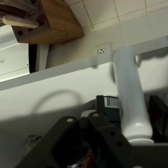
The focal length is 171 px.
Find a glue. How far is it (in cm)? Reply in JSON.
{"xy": [131, 90], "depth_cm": 16.0}
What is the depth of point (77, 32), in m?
0.653
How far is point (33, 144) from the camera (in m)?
0.386
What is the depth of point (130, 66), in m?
0.179
